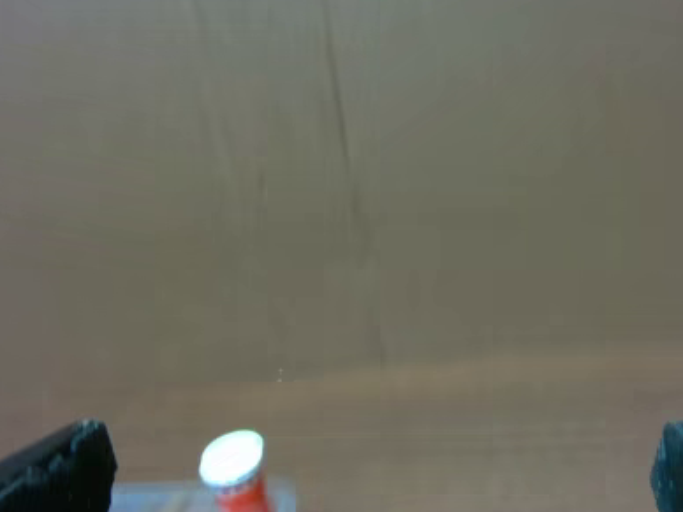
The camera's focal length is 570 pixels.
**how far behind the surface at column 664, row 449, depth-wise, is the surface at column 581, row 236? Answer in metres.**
0.504

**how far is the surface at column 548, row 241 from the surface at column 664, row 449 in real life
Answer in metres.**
0.543

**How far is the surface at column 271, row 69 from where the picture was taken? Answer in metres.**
0.597

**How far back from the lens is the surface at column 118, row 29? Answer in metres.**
0.611

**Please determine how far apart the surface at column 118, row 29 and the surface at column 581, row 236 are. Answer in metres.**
0.539

